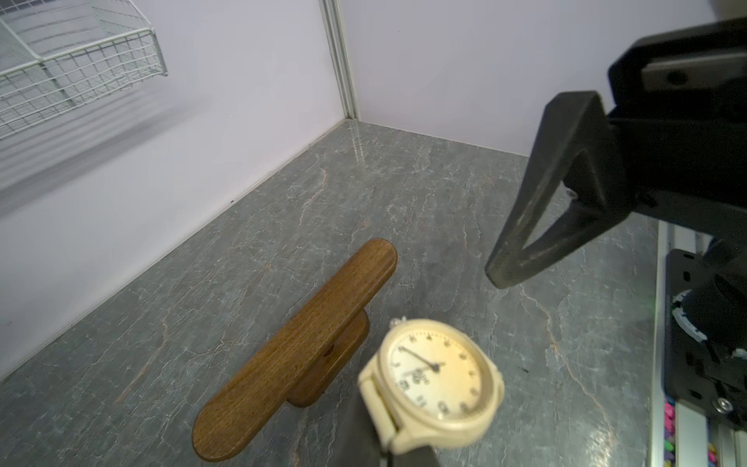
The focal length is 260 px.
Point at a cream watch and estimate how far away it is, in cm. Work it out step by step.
Pixel: (429, 381)
Edges: (360, 391), (501, 374)
Span in the image = √((501 − 360)² + (391 − 374)²) = 142 px
Actual span ≈ 3.9 cm
Depth = focal length × actual span / span in the image = 260 × 3.9 / 142 = 7.1 cm
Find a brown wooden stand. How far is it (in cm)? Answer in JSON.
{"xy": [294, 367], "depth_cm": 25.1}
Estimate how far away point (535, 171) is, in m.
0.106
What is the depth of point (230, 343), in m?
0.364
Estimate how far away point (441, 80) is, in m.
0.596
